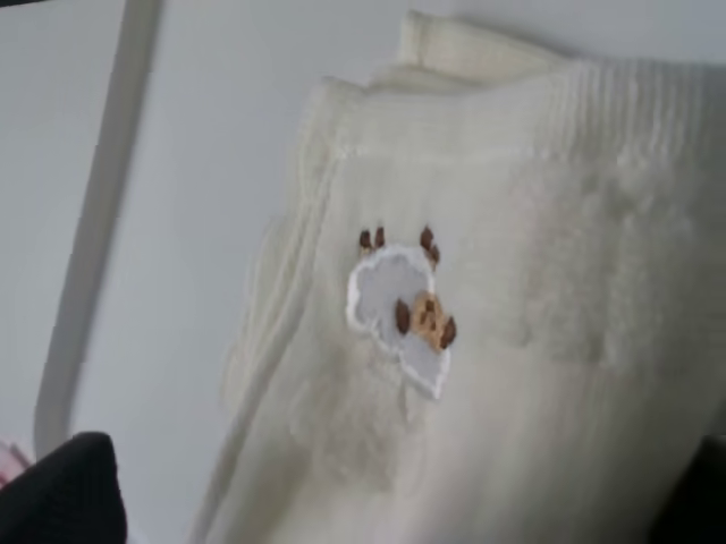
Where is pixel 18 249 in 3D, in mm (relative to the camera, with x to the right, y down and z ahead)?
(-177, -12, 357)

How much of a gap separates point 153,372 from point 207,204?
2.89 inches

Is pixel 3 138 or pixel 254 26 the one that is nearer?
pixel 254 26

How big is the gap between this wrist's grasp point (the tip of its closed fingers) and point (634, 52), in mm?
110

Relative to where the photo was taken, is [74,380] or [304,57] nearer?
[304,57]

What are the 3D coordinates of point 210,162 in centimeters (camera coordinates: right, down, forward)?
(-5.9, -4.3, 26.4)

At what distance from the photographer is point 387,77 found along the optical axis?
20.3 centimetres

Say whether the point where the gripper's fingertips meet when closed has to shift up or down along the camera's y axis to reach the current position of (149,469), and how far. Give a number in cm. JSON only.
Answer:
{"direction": "down", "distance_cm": 5.0}

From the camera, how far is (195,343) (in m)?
0.265

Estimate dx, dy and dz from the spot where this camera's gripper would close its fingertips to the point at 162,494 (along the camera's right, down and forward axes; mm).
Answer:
(-83, 58, 158)

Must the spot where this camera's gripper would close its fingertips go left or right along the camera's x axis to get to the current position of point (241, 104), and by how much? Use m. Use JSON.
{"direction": "left", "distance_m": 0.048}

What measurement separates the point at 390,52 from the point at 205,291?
0.114m

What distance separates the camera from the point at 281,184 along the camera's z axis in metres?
0.237

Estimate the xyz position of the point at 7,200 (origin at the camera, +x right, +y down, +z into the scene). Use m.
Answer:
(-0.189, -0.039, 0.368)

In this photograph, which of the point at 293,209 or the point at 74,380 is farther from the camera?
the point at 74,380

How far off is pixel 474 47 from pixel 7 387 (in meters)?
0.296

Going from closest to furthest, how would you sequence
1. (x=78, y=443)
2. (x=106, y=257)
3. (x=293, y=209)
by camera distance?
(x=78, y=443) → (x=293, y=209) → (x=106, y=257)

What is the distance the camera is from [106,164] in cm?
30.9

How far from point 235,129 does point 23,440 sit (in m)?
0.198

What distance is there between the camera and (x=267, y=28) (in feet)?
0.812

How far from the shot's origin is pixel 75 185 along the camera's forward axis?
1.053 ft

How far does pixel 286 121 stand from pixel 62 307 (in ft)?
0.518

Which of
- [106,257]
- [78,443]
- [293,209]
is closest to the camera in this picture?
[78,443]

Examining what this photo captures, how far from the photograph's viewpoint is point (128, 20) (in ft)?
0.980

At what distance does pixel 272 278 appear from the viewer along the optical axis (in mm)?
236

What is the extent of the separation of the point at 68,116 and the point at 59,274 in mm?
75

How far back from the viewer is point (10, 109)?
37.2cm
